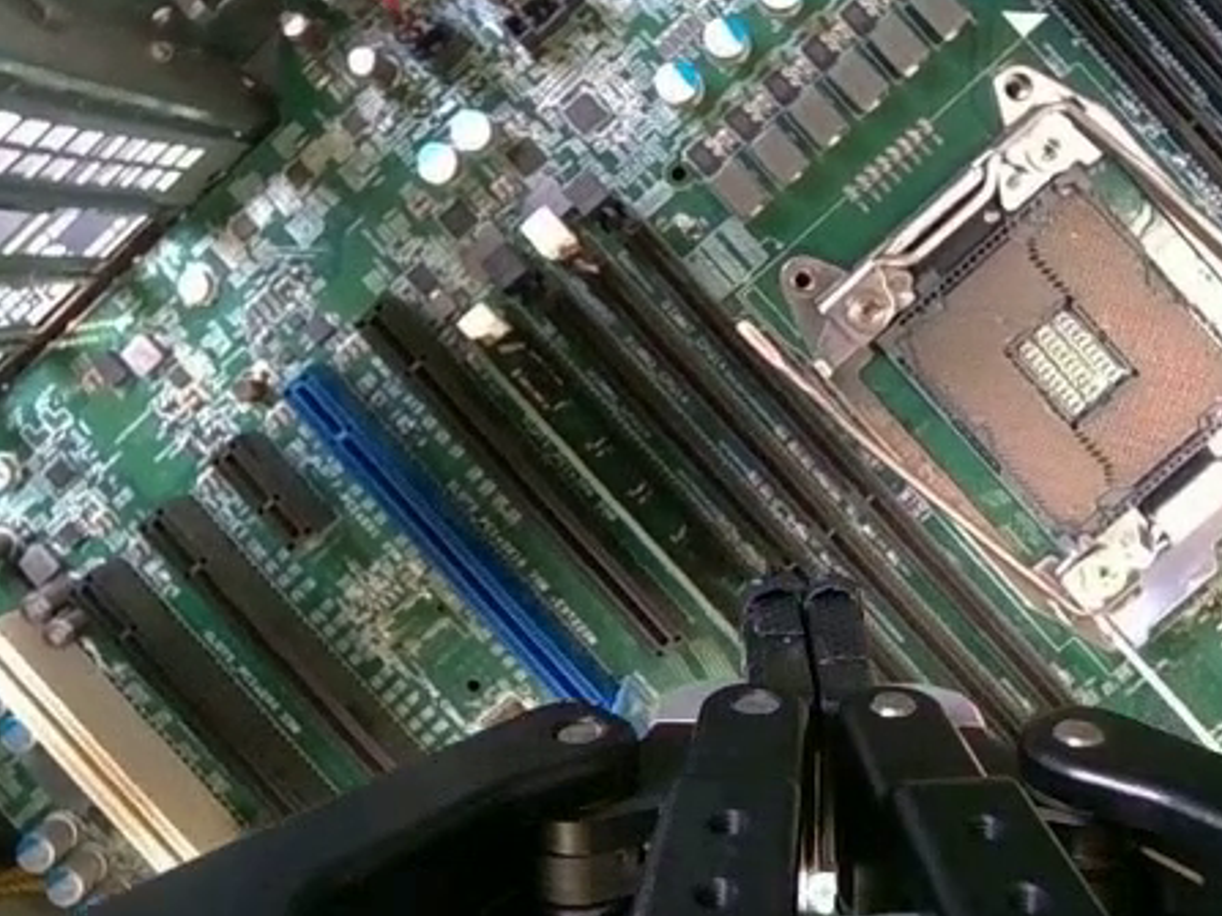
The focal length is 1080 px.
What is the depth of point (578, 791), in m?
0.097
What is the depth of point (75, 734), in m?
0.211
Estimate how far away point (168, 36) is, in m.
0.200
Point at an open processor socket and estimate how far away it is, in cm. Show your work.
Position in the image: (1078, 362)
Opposite edges: (978, 458), (1206, 219)
Span in pixels = sqrt((1206 - 978)^2 + (458 - 219)^2) = 330 px
True span: about 6.5 cm
Distance from the camera = focal length * true span / span in pixels = 1080 * 6.5 / 330 = 21.3 cm
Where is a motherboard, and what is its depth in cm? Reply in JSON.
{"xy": [668, 31], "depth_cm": 21.5}
